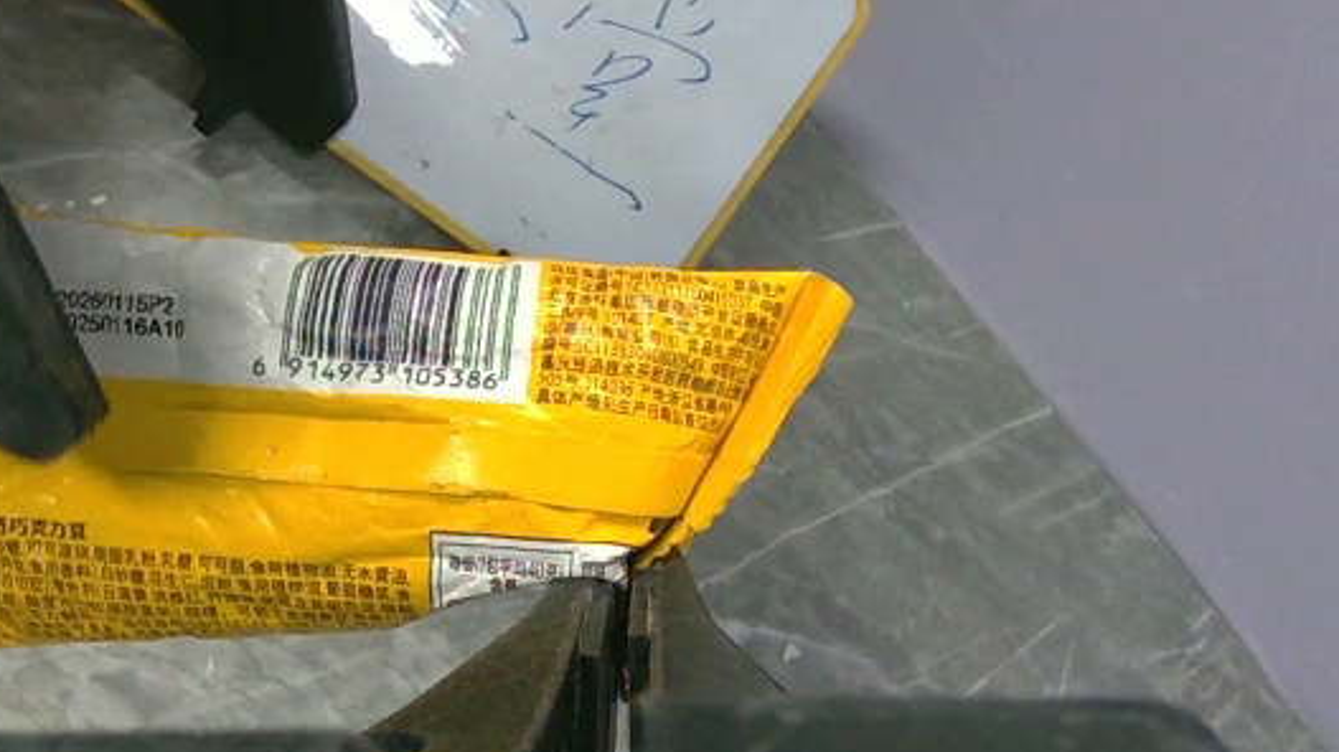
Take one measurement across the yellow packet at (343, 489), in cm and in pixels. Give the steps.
True span ≈ 4.9 cm
Edge pixels: (317, 245), (359, 627)
Span in pixels = √((359 - 317)² + (627 - 245)²) = 384 px
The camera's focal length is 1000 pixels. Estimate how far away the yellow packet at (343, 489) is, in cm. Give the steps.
Depth = focal length × true span / span in pixels = 1000 × 4.9 / 384 = 12.8 cm
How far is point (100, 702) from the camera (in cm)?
37.2
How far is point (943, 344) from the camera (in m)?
0.607
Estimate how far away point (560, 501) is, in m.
0.121
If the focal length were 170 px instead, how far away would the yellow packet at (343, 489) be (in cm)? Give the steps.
Depth = focal length × true span / span in pixels = 170 × 4.9 / 384 = 2.2 cm
